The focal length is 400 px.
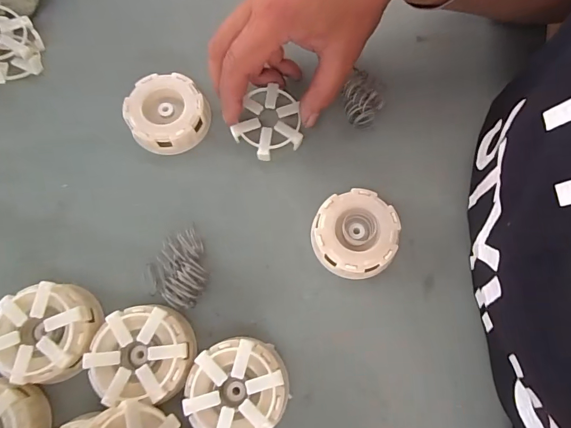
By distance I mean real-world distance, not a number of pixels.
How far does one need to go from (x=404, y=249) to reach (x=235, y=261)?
0.415ft

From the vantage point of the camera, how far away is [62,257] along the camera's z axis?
0.30 meters

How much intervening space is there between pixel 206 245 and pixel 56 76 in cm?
19.5

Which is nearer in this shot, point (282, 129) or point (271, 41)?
point (271, 41)

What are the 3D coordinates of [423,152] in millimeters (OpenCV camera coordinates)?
(111, -50, 313)

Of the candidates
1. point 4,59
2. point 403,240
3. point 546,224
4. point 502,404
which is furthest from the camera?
point 4,59

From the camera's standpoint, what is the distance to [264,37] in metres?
0.26

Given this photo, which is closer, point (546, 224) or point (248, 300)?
point (546, 224)

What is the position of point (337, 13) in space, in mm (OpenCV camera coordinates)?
(34, -129, 255)

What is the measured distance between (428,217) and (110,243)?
240 mm

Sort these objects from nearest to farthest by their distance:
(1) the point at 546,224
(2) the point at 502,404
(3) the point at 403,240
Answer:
1. (1) the point at 546,224
2. (2) the point at 502,404
3. (3) the point at 403,240

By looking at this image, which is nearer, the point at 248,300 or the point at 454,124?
the point at 248,300

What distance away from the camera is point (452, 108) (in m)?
0.33

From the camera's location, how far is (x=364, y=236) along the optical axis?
0.28 metres

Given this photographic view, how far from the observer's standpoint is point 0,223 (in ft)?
1.01

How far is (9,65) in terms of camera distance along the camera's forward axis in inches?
13.12

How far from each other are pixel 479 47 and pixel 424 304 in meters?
0.23

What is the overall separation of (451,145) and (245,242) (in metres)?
0.18

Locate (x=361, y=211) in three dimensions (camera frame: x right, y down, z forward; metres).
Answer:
(0.056, -0.002, 0.283)

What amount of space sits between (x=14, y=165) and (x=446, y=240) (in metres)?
0.34

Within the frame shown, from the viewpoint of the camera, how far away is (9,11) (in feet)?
1.12

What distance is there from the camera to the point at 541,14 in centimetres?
32.4

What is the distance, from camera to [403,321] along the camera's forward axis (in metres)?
0.28
